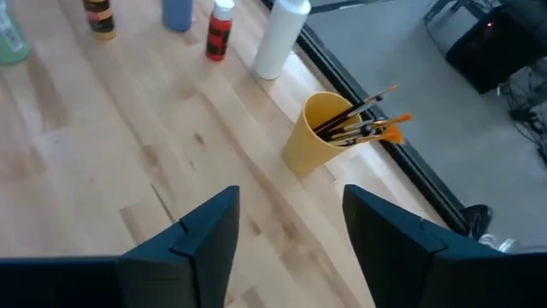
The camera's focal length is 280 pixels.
hey which is further back, the surface at <201, 206> or the surface at <70, 278>
The surface at <201, 206>.
Which is nearest the camera out of the surface at <448, 103> and the surface at <137, 101>?
The surface at <137, 101>.
From this vantage point, how far off is the surface at <357, 46> (cm)? Round it. Don't use digits.
Two hundred seven centimetres.
